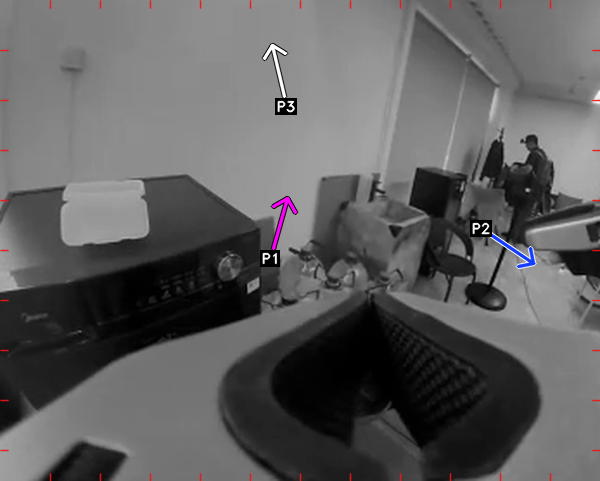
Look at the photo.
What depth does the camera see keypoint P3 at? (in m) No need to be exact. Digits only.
1.1

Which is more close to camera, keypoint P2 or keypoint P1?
keypoint P1

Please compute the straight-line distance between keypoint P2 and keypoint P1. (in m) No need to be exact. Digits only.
3.5

